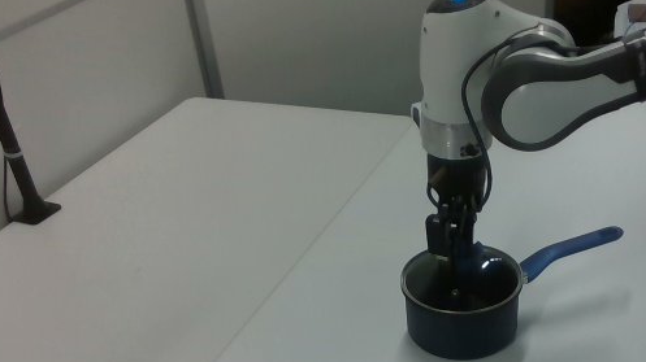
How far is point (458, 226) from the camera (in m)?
1.018
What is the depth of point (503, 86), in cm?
80.5
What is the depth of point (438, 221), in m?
0.982
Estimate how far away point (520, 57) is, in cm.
81.2
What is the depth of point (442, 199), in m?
0.992
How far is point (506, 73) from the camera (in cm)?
80.4
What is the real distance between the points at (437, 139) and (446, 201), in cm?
8.8
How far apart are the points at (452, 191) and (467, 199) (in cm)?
5.6
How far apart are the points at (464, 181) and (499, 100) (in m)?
0.174
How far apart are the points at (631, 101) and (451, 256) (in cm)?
32.5
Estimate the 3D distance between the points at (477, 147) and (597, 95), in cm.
18.1
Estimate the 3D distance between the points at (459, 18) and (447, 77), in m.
0.065
